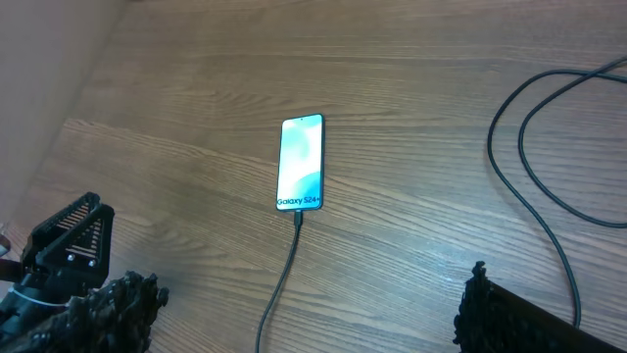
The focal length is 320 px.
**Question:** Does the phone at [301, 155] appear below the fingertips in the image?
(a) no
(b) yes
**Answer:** (a) no

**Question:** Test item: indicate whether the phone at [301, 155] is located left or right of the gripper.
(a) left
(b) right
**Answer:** (a) left

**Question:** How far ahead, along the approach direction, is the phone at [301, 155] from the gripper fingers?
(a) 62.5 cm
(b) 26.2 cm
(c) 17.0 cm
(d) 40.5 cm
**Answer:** (d) 40.5 cm

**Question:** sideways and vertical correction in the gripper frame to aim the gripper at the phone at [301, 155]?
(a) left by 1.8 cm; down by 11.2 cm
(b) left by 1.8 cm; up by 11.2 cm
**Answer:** (a) left by 1.8 cm; down by 11.2 cm

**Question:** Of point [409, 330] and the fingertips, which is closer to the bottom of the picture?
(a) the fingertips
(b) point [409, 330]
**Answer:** (b) point [409, 330]

